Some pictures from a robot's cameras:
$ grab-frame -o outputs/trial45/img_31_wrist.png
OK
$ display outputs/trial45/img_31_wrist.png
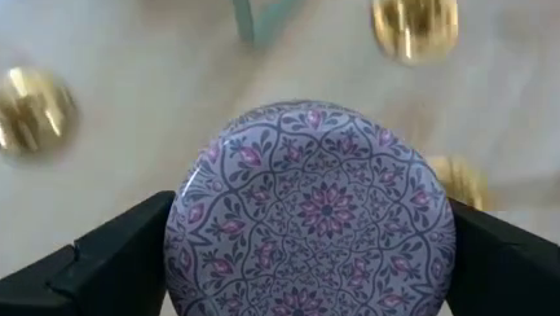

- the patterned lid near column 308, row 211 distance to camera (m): 0.090
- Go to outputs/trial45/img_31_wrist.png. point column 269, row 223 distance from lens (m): 0.090
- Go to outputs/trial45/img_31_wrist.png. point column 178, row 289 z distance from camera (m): 0.091
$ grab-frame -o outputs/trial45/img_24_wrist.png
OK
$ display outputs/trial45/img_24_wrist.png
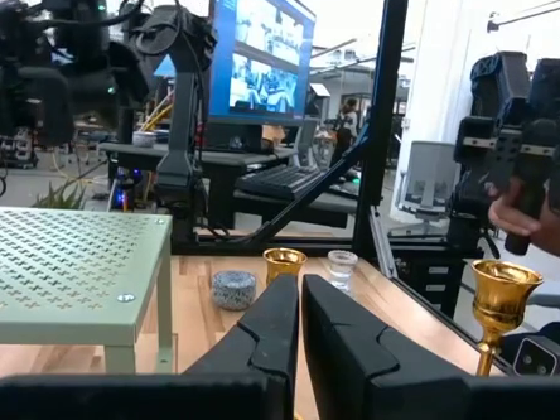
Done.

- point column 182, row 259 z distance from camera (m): 0.700
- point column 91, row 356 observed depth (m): 0.406
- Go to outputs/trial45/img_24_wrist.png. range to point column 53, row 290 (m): 0.225
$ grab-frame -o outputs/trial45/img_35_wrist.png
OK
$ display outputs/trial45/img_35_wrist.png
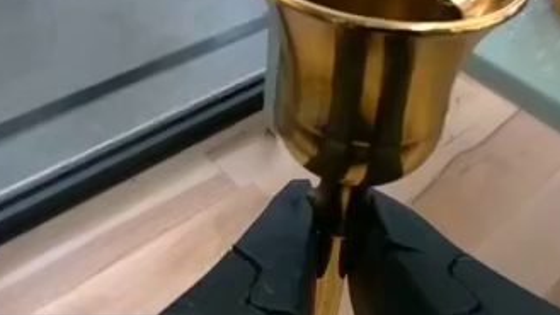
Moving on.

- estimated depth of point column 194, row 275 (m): 0.328
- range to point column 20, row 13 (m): 2.199
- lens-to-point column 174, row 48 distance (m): 2.086
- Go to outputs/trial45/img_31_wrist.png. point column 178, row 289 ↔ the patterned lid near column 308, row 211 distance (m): 0.033
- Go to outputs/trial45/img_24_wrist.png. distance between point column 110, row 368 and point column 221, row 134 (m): 1.007
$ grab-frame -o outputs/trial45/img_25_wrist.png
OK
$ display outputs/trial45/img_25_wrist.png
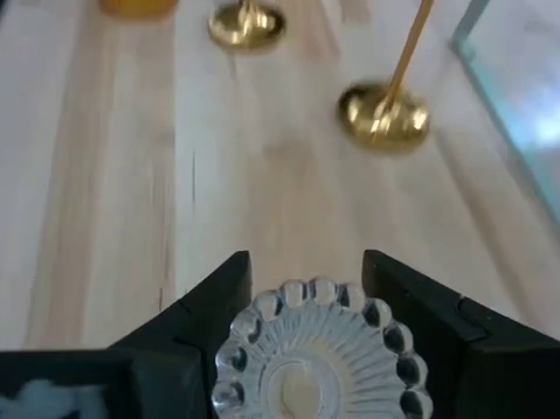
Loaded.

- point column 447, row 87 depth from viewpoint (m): 0.299
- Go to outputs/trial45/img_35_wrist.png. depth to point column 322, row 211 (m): 0.093
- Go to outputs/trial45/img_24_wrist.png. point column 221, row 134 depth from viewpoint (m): 1.164
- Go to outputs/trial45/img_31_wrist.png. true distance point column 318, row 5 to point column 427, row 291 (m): 0.293
